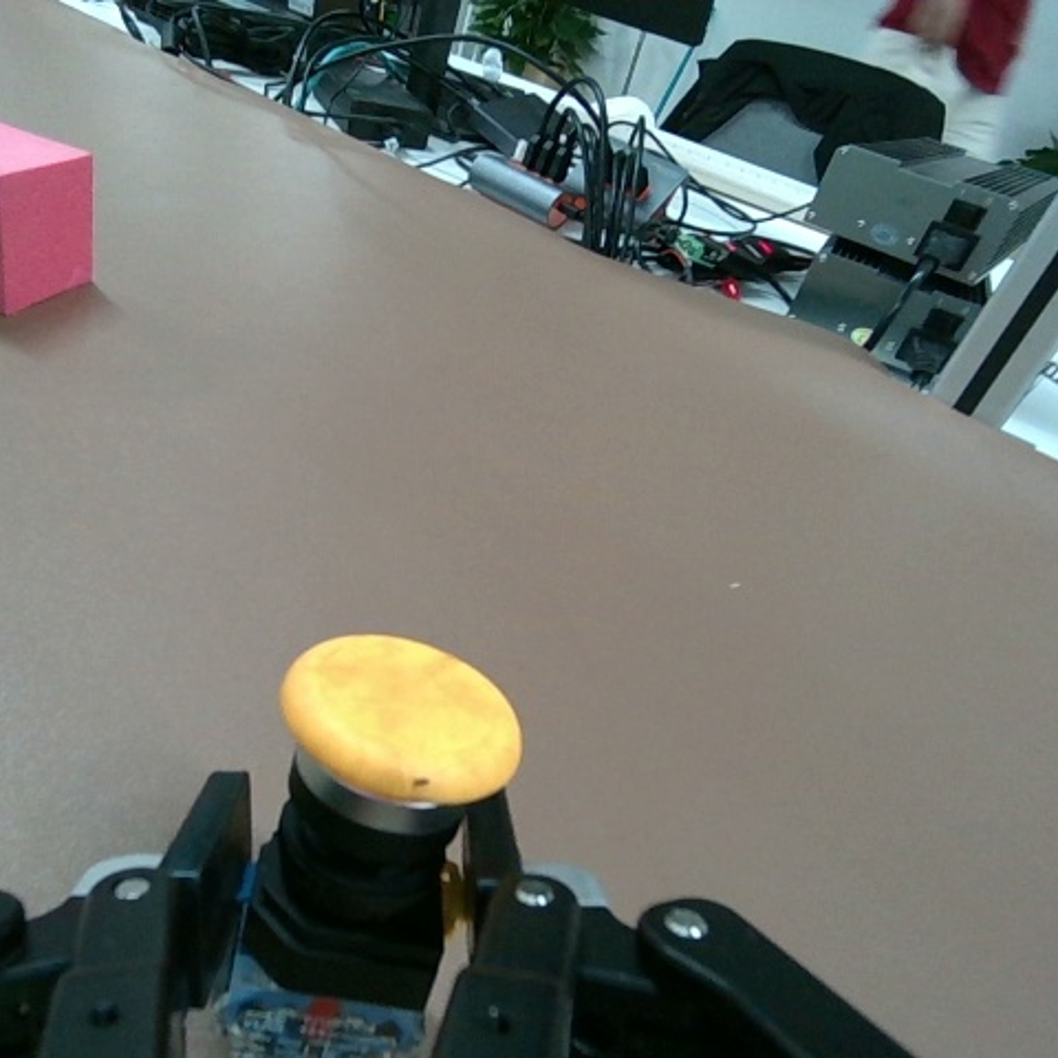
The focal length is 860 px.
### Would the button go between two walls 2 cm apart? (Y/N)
N

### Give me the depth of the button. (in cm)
about 12.5 cm

